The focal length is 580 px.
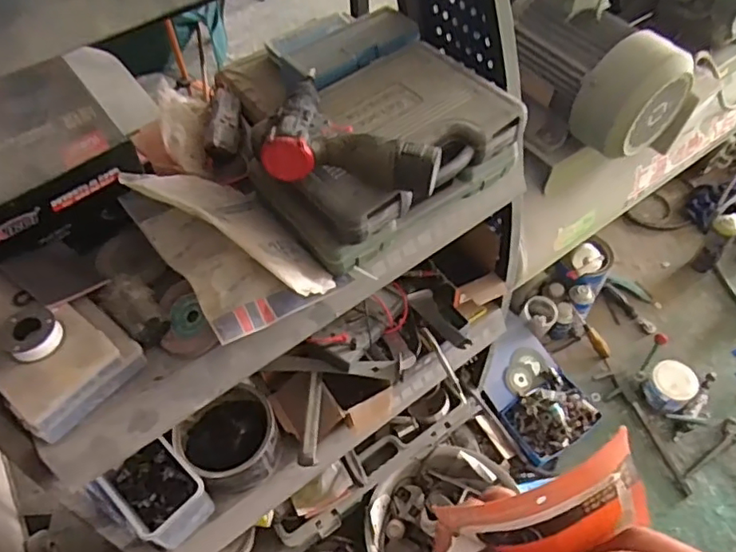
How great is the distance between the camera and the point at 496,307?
3.647 feet

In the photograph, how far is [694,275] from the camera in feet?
5.768

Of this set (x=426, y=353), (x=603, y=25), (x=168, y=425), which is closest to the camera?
(x=168, y=425)

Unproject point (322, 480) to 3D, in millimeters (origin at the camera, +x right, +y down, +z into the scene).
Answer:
(-94, 427, 1207)

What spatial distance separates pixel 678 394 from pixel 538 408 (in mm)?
353

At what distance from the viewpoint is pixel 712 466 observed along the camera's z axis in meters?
1.411

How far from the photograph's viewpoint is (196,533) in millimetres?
898

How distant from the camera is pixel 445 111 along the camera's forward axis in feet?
2.420

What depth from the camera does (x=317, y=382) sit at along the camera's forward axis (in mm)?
961

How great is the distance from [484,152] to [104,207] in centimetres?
49.2

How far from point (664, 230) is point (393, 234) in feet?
4.853

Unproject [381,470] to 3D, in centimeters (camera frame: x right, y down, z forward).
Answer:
(3.0, 42.3, 125.9)

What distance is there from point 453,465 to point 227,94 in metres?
0.960

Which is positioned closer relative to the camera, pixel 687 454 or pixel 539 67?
pixel 539 67

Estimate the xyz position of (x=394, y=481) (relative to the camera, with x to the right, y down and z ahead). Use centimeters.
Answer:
(5.9, 45.7, 128.5)

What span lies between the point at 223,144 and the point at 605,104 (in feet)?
2.402

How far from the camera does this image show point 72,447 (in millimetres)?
615

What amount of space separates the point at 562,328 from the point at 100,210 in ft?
4.095

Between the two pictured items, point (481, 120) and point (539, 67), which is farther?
point (539, 67)

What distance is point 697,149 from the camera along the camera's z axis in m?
1.621

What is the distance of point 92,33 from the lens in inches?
18.89

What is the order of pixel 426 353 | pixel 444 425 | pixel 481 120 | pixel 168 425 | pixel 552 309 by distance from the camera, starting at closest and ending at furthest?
pixel 168 425 → pixel 481 120 → pixel 426 353 → pixel 444 425 → pixel 552 309

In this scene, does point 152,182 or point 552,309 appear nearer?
point 152,182
